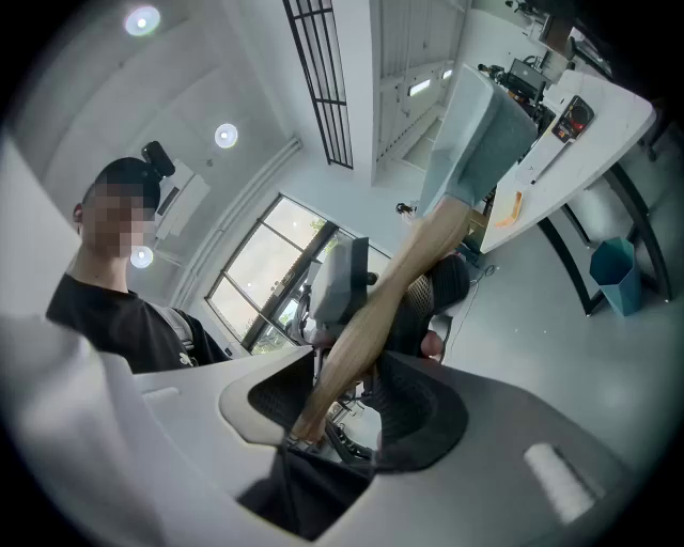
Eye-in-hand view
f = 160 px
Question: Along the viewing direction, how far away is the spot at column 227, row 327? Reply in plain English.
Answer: 317 centimeters, roughly.

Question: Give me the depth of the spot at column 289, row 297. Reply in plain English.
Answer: It's about 324 centimeters away.

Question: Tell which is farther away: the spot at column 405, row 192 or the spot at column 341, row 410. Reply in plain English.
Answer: My answer is the spot at column 405, row 192.

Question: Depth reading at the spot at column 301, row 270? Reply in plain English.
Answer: 331 centimeters.

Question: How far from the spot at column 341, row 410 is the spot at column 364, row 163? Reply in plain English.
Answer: Around 471 centimeters, point to point.

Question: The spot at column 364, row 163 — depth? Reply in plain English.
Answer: Roughly 281 centimeters.

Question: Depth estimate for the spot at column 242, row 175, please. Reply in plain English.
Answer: I'd say 316 centimeters.

